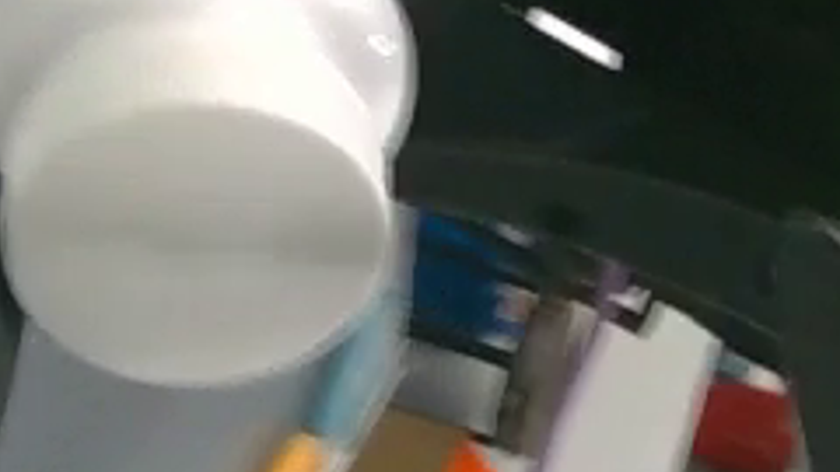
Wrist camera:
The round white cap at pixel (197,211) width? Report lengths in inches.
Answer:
1.5
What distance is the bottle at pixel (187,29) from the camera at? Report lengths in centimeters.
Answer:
13.5
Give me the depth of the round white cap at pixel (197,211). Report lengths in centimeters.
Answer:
13.5
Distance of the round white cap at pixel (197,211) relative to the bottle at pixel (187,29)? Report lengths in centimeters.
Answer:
1.8
